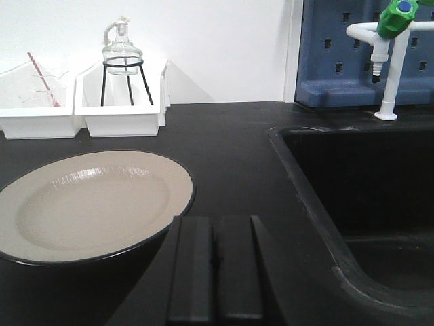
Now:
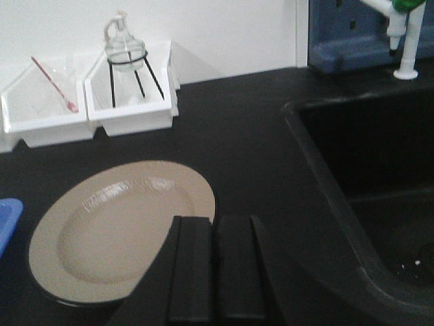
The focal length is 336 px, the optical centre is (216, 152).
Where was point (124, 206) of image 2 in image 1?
[96, 189]
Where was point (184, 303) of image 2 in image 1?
on the gripper
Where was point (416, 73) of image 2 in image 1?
[395, 116]
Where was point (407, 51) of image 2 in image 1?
[387, 92]
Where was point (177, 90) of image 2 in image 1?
[167, 106]
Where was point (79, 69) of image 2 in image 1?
[73, 73]
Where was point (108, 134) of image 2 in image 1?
[91, 135]
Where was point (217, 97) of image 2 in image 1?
[205, 116]
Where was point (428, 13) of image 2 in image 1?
[407, 64]
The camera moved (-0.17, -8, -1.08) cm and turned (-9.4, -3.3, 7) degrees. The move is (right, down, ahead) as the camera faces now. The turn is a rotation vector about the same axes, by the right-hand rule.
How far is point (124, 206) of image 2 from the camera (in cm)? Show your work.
Same point in image 1: (96, 189)
Lens distortion: small
Corrected for the turn = (96, 189) rotated by (9.4, 3.3, -7) degrees = (120, 146)
Shift in y = 146 − 206 = -60 px
Pixels from centre = 146 − 152 = -6 px
Depth = (focal length × move down − pixels from centre × move ahead) ÷ shift = (336 × (-8) − (-6) × (-1.08)) ÷ (-60) = (-2688 − 6.48) ÷ (-60) = -2694.48 ÷ (-60) = 44.9 cm
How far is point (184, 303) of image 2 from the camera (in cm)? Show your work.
Same point in image 1: it moves with the camera, so can't triangulate
Estimated depth ≈ 7.7 cm
